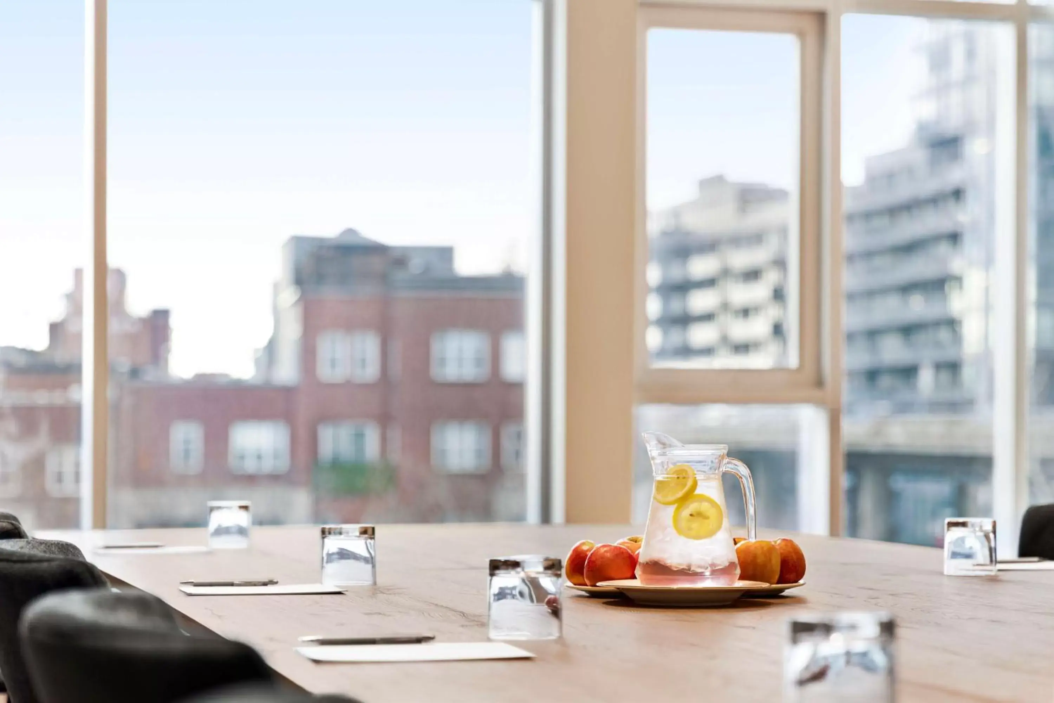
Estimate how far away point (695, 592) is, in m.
3.09
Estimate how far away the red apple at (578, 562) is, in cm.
331.9
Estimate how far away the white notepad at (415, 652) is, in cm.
265.4
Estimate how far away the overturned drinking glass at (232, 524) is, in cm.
426.9
